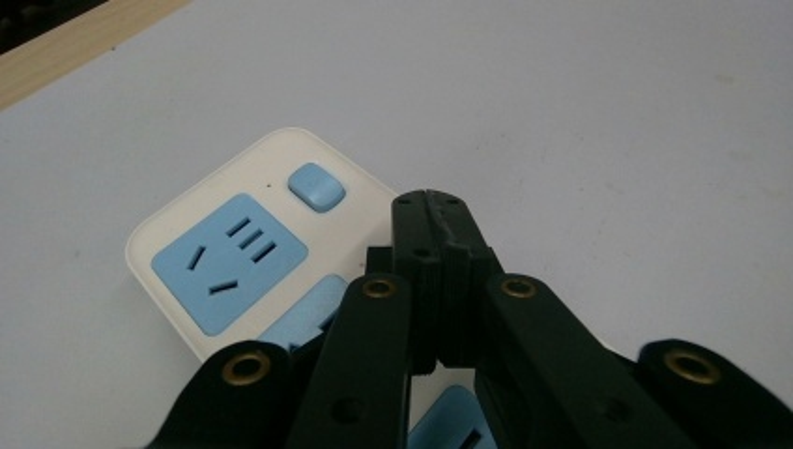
[request] If one arm comes in from the left edge of the photo and another from the right, which arm is nearer to the power strip, right or left?
[reply] Left
[request] If you kept only the pixel columns with index above width / 2, would the power strip still be visible?
[reply] No
